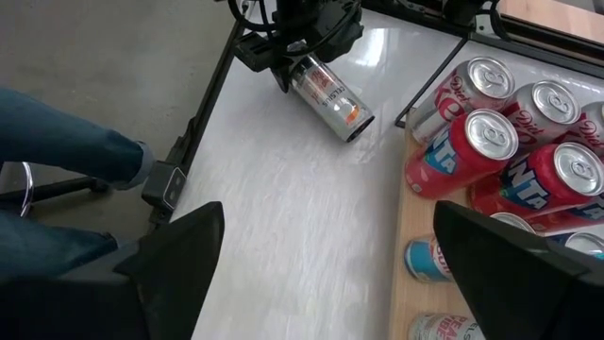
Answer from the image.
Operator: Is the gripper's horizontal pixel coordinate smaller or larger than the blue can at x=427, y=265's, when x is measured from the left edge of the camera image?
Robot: Smaller.
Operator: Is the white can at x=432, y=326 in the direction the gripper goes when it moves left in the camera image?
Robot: No.
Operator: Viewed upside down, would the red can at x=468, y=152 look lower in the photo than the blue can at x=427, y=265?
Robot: Yes.
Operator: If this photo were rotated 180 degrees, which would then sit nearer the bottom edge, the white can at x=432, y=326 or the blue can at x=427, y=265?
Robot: The blue can.
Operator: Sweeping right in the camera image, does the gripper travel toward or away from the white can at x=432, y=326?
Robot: Toward.
